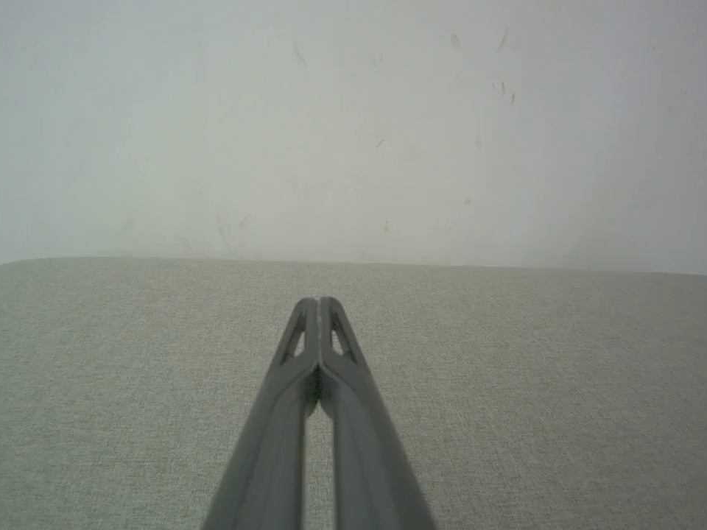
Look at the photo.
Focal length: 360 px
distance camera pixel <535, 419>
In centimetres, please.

24.6 centimetres

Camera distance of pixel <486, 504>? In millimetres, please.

197 millimetres

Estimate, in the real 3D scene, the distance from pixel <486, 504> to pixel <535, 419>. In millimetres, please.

74 millimetres

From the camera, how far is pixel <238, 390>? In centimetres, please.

24.3 centimetres

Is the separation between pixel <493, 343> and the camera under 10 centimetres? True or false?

false

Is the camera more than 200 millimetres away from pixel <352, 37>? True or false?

true

